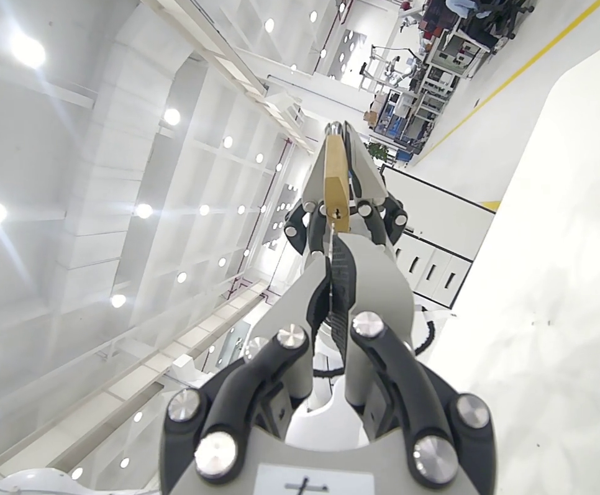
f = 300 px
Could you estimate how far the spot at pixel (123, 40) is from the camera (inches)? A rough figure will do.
127 inches.
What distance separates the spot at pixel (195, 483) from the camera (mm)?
66 millimetres.
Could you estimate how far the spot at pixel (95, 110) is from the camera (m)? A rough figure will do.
3.31 metres.
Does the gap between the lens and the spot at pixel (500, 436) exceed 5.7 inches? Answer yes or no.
Yes.
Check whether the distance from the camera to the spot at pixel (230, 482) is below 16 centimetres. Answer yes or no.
Yes.
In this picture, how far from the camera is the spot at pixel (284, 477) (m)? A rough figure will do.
0.07 metres.
